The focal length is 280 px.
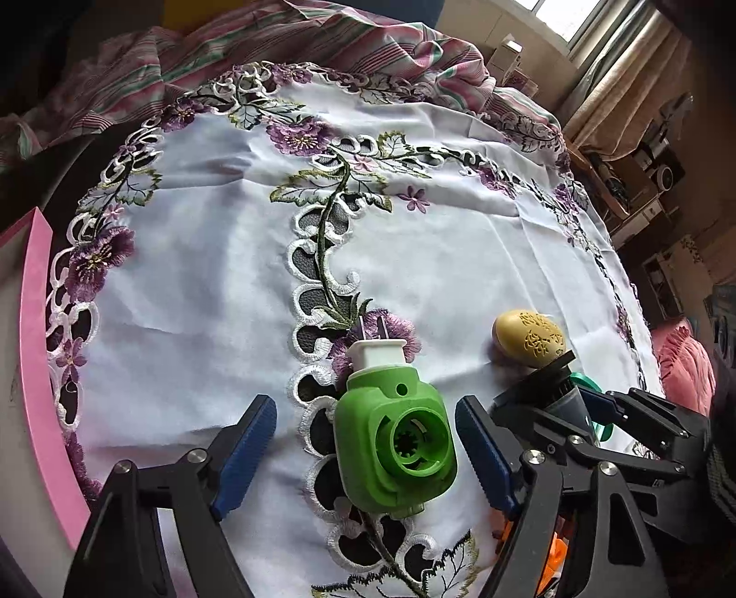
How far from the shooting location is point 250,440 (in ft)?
0.285

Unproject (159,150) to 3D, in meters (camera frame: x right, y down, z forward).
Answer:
(-0.177, -0.148, 0.161)

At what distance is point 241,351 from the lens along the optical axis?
13.0 cm

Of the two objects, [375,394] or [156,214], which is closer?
[375,394]

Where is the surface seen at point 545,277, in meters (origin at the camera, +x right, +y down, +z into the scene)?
(0.182, -0.045, 0.241)

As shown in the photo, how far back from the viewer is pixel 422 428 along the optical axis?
0.343ft

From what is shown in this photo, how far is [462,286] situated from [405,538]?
0.552 feet

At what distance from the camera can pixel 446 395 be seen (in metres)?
0.156

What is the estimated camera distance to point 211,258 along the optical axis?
14.3cm

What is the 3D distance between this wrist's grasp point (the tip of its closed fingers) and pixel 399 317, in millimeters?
57

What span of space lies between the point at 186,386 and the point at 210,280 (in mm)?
59

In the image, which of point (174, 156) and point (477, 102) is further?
point (477, 102)

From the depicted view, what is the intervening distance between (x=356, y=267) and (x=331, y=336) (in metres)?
0.050

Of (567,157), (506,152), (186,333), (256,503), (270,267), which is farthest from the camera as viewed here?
(567,157)

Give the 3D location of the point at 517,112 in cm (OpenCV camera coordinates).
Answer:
(25.6, -35.3, 32.7)

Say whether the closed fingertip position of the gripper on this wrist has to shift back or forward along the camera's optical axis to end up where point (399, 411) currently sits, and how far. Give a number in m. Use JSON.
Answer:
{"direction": "back", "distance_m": 0.030}

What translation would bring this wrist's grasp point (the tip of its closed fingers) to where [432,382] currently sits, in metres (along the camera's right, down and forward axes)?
(0.039, 0.000, 0.026)

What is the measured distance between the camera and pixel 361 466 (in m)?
0.093

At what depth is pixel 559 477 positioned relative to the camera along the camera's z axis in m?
0.058

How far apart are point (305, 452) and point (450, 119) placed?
409mm

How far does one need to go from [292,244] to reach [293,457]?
12.1 centimetres

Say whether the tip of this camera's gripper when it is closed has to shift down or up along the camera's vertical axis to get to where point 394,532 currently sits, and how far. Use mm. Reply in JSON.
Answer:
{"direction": "down", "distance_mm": 71}

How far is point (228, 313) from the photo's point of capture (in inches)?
5.32

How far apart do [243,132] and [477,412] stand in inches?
10.75

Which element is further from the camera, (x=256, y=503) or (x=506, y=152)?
(x=506, y=152)

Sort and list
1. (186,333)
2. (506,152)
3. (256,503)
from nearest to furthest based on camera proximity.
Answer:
(256,503) < (186,333) < (506,152)

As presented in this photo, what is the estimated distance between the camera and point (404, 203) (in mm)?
215
